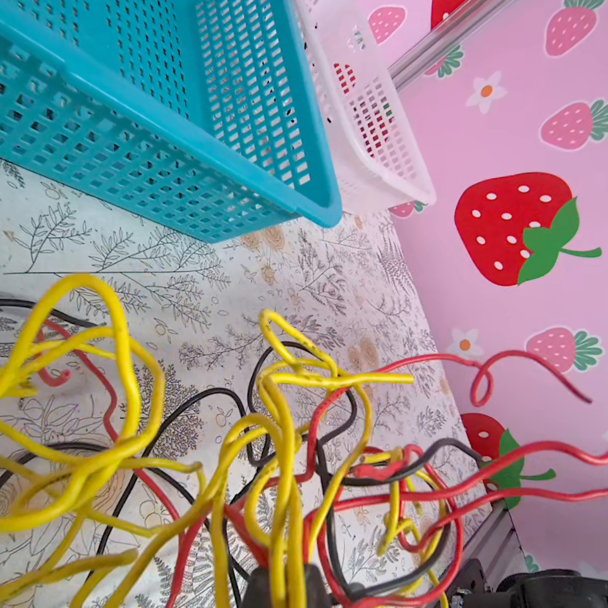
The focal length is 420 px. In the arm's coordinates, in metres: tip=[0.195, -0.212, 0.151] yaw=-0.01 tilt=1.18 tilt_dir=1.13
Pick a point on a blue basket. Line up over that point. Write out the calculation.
Blue basket: pixel (148, 122)
Spot straight below the gripper: (32, 607)
Offset right in the picture ≈ -0.036 m, ignoring height (the point only appears right of the landing spot because of the viewpoint)
Offset up in the picture ≈ 0.170 m
Picture right, in the arm's axes = (cos(yaw), sin(yaw)) = (cos(-0.01), sin(-0.01)) = (1.000, -0.010)
Picture up, in the arm's axes = (-sin(yaw), cos(yaw)) = (0.010, 1.000)
Move = offset right × picture right + offset up × picture up = -0.036 × (1.000, -0.010) + 0.170 × (0.010, 1.000) = (-0.034, 0.170) m
Goal = tip + move = (0.195, -0.212) + (-0.034, 0.170) = (0.161, -0.042) m
Length of the move = √((-0.034)² + 0.170²) = 0.173 m
Lined up already (within 0.02 m)? 0.173 ≥ 0.02, so no
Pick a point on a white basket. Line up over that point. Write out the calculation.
White basket: pixel (384, 180)
Spot straight below the gripper: (32, 607)
Offset right in the picture ≈ 0.207 m
Offset up in the picture ≈ 0.352 m
Picture right, in the arm's axes = (cos(yaw), sin(yaw)) = (cos(-0.01), sin(-0.01)) = (1.000, -0.010)
Picture up, in the arm's axes = (-sin(yaw), cos(yaw)) = (0.010, 1.000)
Move = offset right × picture right + offset up × picture up = 0.207 × (1.000, -0.010) + 0.352 × (0.010, 1.000) = (0.211, 0.350) m
Goal = tip + move = (0.195, -0.212) + (0.211, 0.350) = (0.406, 0.138) m
Length of the move = √(0.211² + 0.350²) = 0.409 m
Lined up already (within 0.02 m)? 0.409 ≥ 0.02, so no
